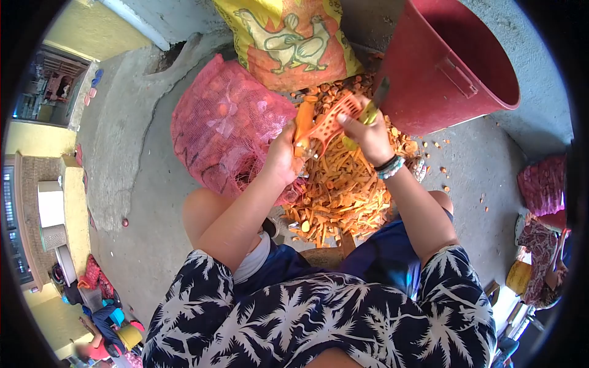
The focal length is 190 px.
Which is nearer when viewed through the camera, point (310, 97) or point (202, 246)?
point (202, 246)

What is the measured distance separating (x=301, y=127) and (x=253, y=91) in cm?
42.2

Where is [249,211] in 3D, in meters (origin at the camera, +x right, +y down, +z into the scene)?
(-0.066, 0.038, 0.289)

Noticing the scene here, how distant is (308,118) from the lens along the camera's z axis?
31.2cm

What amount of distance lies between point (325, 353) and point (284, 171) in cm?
26.1

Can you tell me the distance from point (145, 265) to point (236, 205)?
1.316 meters

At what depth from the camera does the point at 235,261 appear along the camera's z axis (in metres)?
0.298

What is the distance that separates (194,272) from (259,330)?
0.124m

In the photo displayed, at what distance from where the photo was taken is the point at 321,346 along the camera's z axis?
0.138 m

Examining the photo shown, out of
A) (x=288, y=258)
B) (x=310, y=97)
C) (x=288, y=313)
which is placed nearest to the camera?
(x=288, y=313)

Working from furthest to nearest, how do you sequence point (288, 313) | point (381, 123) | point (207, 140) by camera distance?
1. point (207, 140)
2. point (381, 123)
3. point (288, 313)

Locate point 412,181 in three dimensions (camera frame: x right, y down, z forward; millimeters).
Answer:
(191, -9, 254)

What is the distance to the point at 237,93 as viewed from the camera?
23.63 inches

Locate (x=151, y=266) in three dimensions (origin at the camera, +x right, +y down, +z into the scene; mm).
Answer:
(-987, 558, 970)

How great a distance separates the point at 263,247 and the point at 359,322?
259 mm

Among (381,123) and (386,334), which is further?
(381,123)

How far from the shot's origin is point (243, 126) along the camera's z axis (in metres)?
0.594

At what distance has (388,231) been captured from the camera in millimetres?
368

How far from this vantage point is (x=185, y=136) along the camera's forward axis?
612 mm

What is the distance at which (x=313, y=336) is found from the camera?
0.502 feet

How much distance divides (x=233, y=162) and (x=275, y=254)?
41.0 cm

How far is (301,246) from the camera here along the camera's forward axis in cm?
78.8

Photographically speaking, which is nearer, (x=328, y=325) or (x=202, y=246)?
(x=328, y=325)
